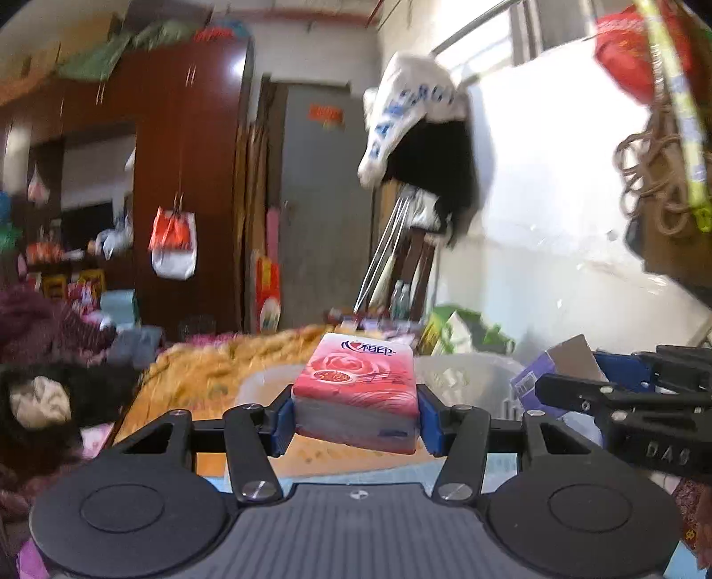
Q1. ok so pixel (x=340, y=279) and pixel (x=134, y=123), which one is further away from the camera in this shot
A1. pixel (x=340, y=279)

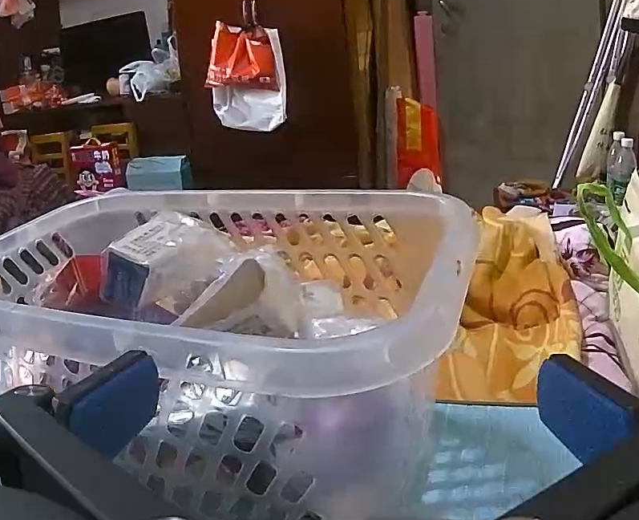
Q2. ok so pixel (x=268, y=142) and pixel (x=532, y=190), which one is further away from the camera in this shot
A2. pixel (x=268, y=142)

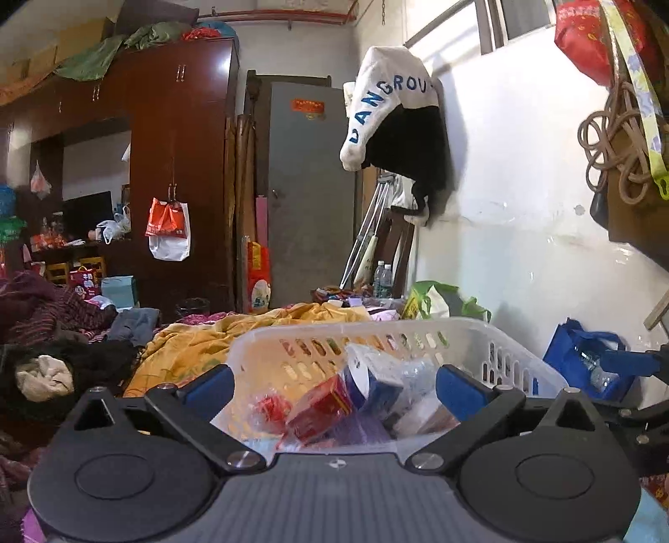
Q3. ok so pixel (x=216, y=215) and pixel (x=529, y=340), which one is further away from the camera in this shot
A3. pixel (x=216, y=215)

